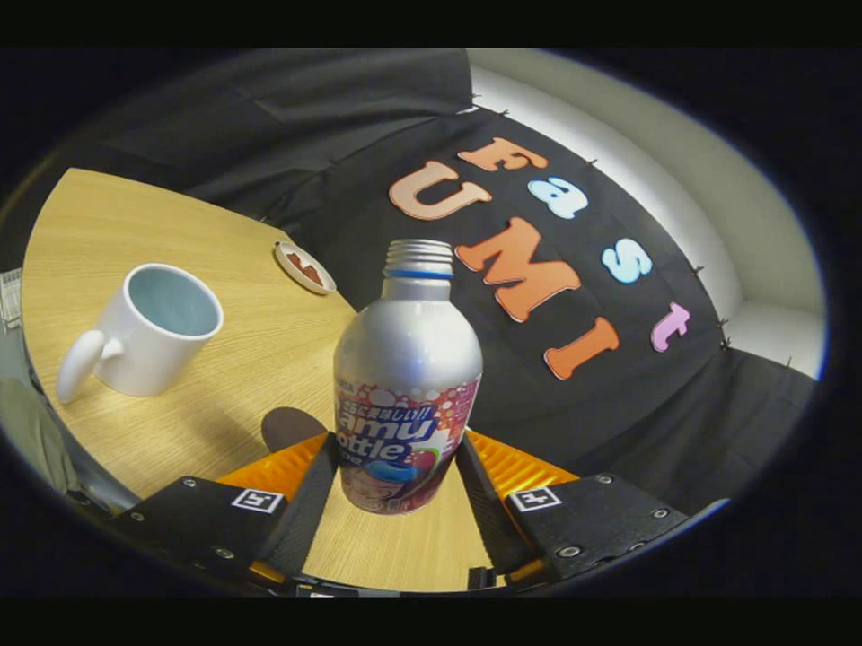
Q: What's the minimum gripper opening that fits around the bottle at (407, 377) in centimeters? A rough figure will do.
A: About 6 centimeters
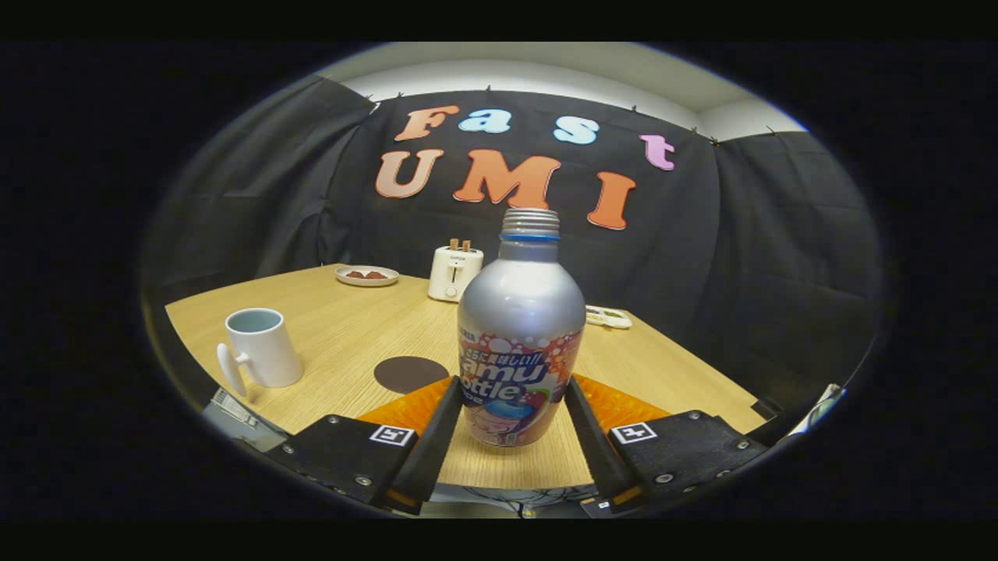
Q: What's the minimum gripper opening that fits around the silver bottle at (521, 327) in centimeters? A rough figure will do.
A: About 6 centimeters
